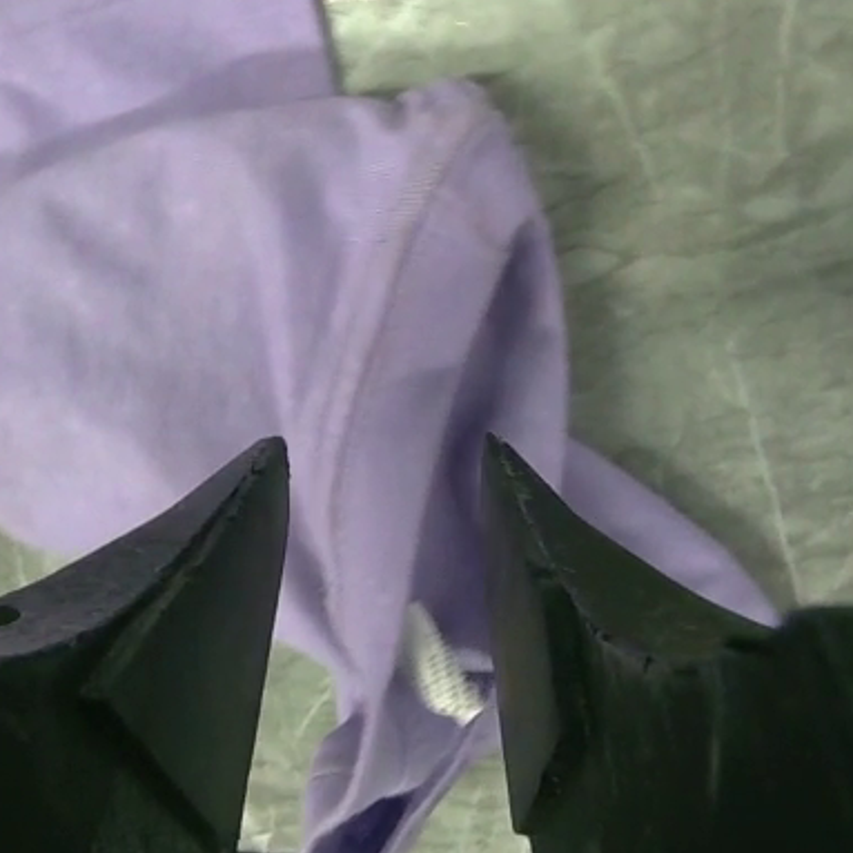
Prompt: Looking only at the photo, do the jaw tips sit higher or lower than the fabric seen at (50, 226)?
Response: Lower

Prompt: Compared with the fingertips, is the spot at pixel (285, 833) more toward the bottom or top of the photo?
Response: Bottom

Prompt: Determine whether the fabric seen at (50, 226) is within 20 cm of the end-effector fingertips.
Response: Yep

